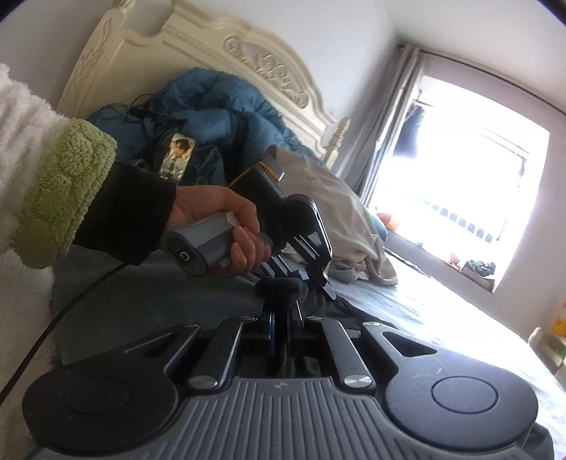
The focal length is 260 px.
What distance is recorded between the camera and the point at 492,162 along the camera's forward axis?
2.040m

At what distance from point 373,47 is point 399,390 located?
8.765 ft

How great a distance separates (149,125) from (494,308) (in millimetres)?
2560

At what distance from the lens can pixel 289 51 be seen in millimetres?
1192

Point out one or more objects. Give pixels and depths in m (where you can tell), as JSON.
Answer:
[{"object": "cream headboard", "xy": [198, 46], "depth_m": 0.883}, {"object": "blue duvet", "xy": [212, 117], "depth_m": 0.746}, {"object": "bright window", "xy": [460, 177]}]

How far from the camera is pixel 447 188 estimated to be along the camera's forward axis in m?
2.373

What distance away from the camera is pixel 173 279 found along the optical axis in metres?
0.267

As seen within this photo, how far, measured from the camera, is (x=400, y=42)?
2012 millimetres

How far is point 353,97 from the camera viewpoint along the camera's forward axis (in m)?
1.977

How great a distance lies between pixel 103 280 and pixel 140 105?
889 millimetres

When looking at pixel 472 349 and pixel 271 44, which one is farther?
pixel 271 44

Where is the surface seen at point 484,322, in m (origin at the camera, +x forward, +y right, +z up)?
(0.852, 0.867, -0.333)

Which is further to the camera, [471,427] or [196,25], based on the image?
[196,25]

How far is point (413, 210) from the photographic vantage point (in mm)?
2539

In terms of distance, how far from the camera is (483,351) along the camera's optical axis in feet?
1.585

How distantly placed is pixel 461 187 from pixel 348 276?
2560 mm

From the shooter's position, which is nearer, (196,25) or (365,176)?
(196,25)

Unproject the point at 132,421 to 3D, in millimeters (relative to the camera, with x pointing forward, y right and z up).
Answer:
(39, -30, -36)
